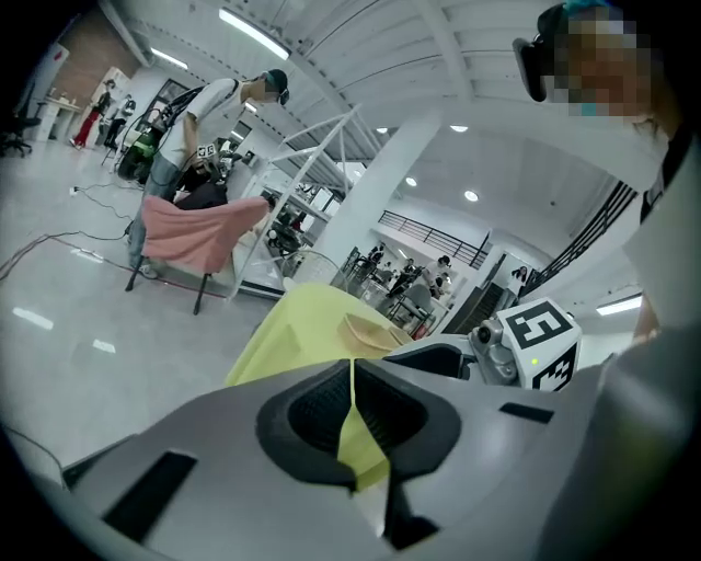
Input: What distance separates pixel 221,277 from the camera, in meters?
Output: 1.370
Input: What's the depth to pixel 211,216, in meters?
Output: 0.700
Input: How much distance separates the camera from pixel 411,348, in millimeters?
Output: 180
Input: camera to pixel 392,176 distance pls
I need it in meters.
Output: 1.374
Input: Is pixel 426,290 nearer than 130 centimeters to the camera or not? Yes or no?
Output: No
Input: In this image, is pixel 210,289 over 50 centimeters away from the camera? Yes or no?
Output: Yes
